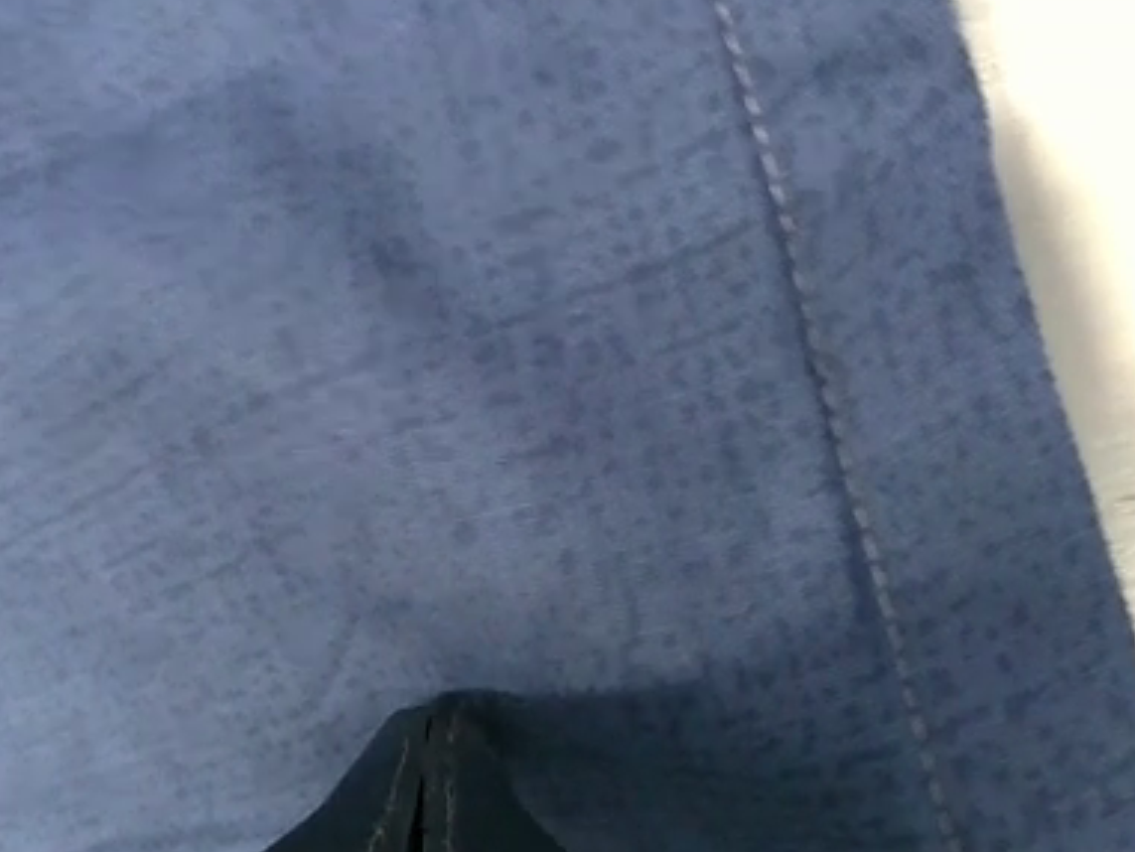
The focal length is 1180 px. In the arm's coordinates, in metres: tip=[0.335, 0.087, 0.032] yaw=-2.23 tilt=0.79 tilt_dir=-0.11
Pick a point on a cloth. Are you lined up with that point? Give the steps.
Cloth: pixel (144, 320)
Where the gripper would land if lowered straight down: (442, 728)
Error right in the image ≈ -0.040 m
Error up in the image ≈ 0.051 m
Image right, in the arm's axes = (cos(yaw), sin(yaw)) = (cos(-2.23), sin(-2.23)) = (-0.612, -0.790)
Image up, in the arm's axes = (-sin(yaw), cos(yaw)) = (0.790, -0.612)
Move = error right × image right + error up × image up = -0.040 × (-0.612, -0.790) + 0.051 × (0.790, -0.612) = (0.065, 0.000) m
New position = tip + move = (0.335, 0.087) + (0.065, 0.000) = (0.400, 0.087) m
Length of the move = √(0.065² + 0.000²) = 0.065 m
Lined up (within 0.02 m)? 0.065 ≥ 0.02, so no
